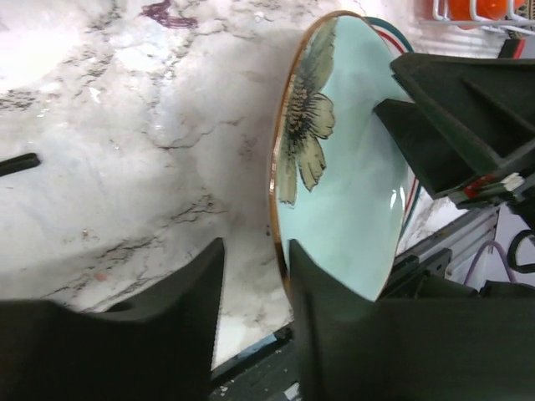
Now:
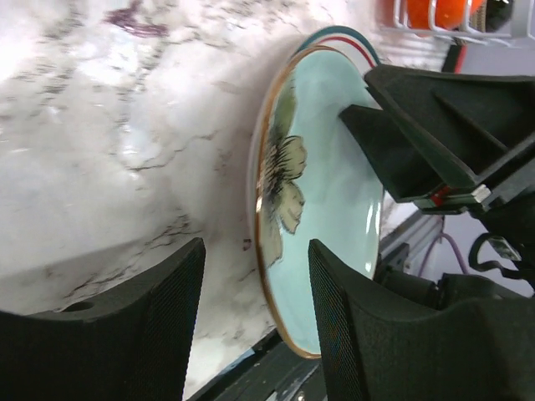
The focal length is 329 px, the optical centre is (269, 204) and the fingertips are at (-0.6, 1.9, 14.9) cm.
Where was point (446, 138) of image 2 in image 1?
[473, 122]
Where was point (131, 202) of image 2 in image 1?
[159, 178]
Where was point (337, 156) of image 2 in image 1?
[368, 149]
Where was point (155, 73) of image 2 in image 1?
[184, 61]
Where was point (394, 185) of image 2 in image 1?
[429, 179]
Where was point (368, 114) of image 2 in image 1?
[403, 109]
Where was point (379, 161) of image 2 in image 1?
[413, 155]
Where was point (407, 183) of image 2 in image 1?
[442, 177]
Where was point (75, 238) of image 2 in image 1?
[109, 205]
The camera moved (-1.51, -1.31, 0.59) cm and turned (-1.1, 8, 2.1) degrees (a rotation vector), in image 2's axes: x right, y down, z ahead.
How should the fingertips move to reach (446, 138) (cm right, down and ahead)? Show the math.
Match in image 1: (473, 122)
Lens distortion: small
Without the rotation = (473, 122) rotated by (1.1, -8, -2.1) degrees = (412, 115)
Parallax in x = 412 - 446 = -34 px
Pixels from centre = 412 - 269 = 143 px
Depth = (focal length × move right - pixels from centre × move ahead) / parallax = (329 × (-1.51) - 143 × 0.59) / (-34) = (-496.79 - 84.37) / (-34) = -581.16 / (-34) = 17.1 cm
Right of the camera = (x - centre x) × depth / focal length = (446 - 269) × 17.1 / 329 = 9.2 cm
Down from the camera = (y - centre y) × depth / focal length = (138 - 204) × 17.1 / 329 = -3.4 cm
From the fingertips = (right, down, depth) - fingertips = (9.2, -3.4, 17.1) - (-0.6, 1.9, 14.9) = (9.8, -5.3, 2.2) cm
Between the fingers? no
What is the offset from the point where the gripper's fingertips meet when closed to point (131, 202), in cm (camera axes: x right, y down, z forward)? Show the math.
Match in image 1: (159, 178)
Lens distortion: small
Without the rotation = (159, 178) rotated by (1.1, -8, -2.1) degrees = (104, 175)
Parallax in x = 104 - 131 = -27 px
Pixels from centre = 104 - 269 = -165 px
Depth = (focal length × move right - pixels from centre × move ahead) / parallax = (329 × (-1.51) - (-165) × 0.59) / (-27) = (-496.79 - (-97.35)) / (-27) = -399.44 / (-27) = 14.8 cm
Right of the camera = (x - centre x) × depth / focal length = (131 - 269) × 14.8 / 329 = -6.2 cm
Down from the camera = (y - centre y) × depth / focal length = (202 - 204) × 14.8 / 329 = -0.1 cm
From the fingertips = (right, down, depth) - fingertips = (-6.2, -0.1, 14.8) - (-0.6, 1.9, 14.9) = (-5.6, -2.0, -0.1) cm
Between the fingers? no
